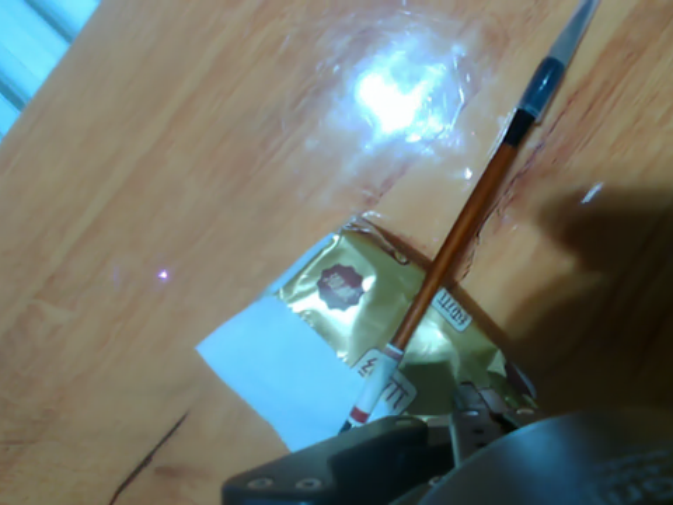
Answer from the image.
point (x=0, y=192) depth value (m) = 0.344
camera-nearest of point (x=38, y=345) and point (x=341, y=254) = point (x=341, y=254)
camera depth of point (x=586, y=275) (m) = 0.292
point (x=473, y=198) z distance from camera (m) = 0.265
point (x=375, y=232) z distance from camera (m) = 0.292
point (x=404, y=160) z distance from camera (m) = 0.301
